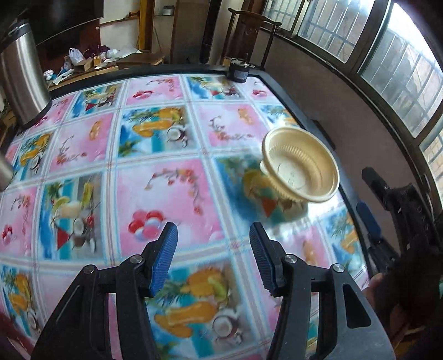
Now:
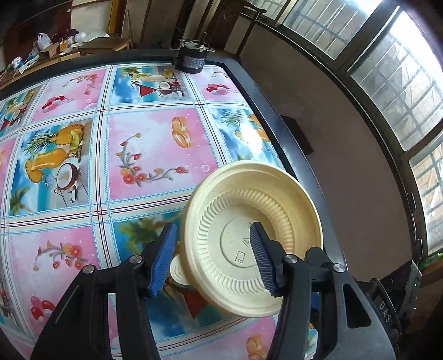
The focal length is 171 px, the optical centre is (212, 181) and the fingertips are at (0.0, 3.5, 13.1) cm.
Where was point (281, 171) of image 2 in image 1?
[310, 135]
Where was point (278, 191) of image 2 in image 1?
[308, 147]
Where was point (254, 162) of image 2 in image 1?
[292, 127]
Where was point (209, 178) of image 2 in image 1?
[267, 135]
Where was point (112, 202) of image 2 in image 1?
[213, 148]
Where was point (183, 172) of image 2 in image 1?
[251, 137]
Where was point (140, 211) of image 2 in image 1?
[230, 153]
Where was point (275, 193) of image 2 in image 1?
[306, 149]
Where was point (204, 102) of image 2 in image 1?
[254, 101]
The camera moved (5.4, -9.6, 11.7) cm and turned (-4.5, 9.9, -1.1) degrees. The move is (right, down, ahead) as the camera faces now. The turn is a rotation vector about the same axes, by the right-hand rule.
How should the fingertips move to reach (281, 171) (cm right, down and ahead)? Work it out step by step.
Match in image 1: (310, 135)
Lens distortion: too large to triangulate
Depth by eye ≈ 16.7 cm
Right of the camera ≈ 7.2 cm
Down from the camera ≈ -1.0 cm
From the fingertips = (right, down, depth) − fingertips = (7.2, -1.0, 16.7) − (0.0, 3.5, 13.1) = (7.2, -4.5, 3.6) cm
Between the fingers? no
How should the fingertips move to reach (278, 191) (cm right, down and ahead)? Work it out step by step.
Match in image 1: (308, 147)
Lens distortion: too large to triangulate
Depth by eye ≈ 17.8 cm
Right of the camera ≈ 7.2 cm
Down from the camera ≈ 1.1 cm
From the fingertips = (right, down, depth) − fingertips = (7.2, 1.1, 17.8) − (0.0, 3.5, 13.1) = (7.2, -2.4, 4.7) cm
Between the fingers? no
